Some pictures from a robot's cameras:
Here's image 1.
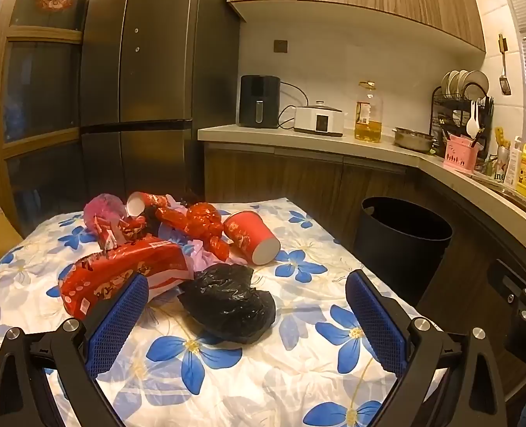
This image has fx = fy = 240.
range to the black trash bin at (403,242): 0.372 metres.
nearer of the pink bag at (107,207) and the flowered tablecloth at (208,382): The flowered tablecloth.
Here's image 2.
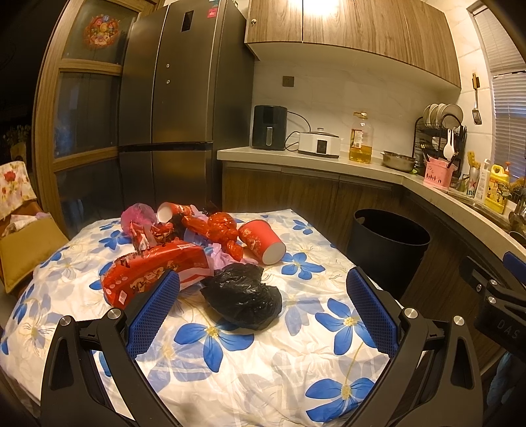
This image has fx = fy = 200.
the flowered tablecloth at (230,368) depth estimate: 0.190 metres.
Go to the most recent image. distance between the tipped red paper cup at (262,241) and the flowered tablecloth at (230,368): 0.228 metres.
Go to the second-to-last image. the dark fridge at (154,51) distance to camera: 0.764 metres.
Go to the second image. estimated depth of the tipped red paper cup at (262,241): 0.371 metres.
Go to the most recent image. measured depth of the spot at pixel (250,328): 0.240 metres.
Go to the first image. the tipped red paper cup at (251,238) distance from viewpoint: 0.367 metres.
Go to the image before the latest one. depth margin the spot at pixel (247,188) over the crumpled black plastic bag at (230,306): 0.843 metres.
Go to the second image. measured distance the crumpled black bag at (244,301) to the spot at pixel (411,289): 0.778 metres.
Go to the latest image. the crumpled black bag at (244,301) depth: 0.237 metres.
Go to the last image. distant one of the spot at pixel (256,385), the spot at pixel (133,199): The spot at pixel (133,199).
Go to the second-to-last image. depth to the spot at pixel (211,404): 0.174 metres.
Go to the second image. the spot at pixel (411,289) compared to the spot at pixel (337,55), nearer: The spot at pixel (411,289).
